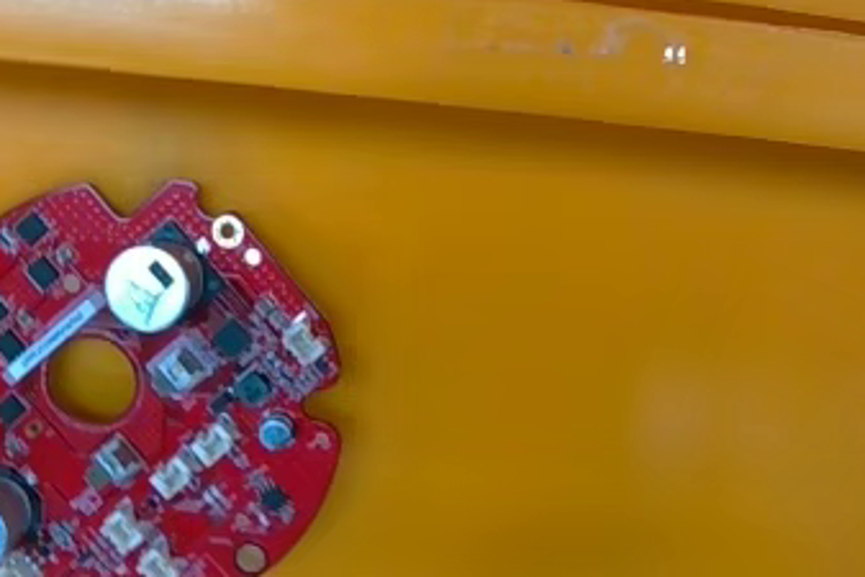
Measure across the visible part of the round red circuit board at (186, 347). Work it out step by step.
Actual span ≈ 7.4 cm
Opposite edges: (21, 488), (281, 267)
Span in the image = √((281 - 21)² + (488 - 267)²) = 341 px
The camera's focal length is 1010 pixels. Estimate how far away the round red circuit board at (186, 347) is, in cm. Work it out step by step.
Distance = focal length · actual span / span in the image = 1010 · 7.4 / 341 = 21.9 cm
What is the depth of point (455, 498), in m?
0.232
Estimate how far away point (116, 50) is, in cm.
13.3
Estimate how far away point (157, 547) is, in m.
0.217
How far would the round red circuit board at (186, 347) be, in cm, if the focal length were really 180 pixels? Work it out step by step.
Distance = focal length · actual span / span in the image = 180 · 7.4 / 341 = 3.9 cm
